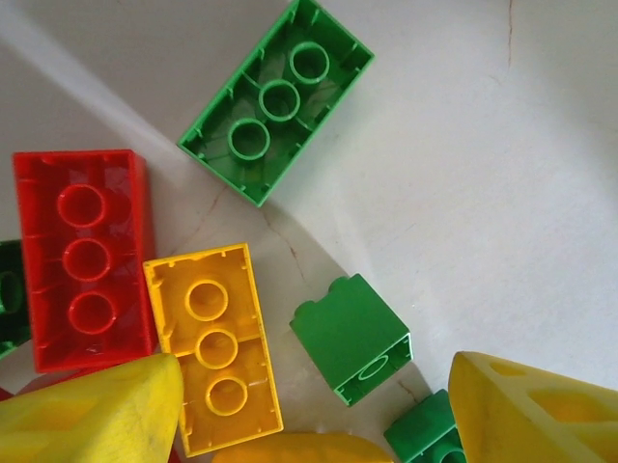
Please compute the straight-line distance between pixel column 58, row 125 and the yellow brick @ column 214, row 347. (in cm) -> Approximately 9.2 cm.
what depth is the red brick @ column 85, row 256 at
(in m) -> Approximately 0.113 m.
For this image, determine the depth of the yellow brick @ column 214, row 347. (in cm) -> Approximately 12.3 cm.
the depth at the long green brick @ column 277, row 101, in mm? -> Approximately 125 mm.
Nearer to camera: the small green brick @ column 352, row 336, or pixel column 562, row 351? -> The small green brick @ column 352, row 336.
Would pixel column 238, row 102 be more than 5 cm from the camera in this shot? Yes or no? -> Yes.
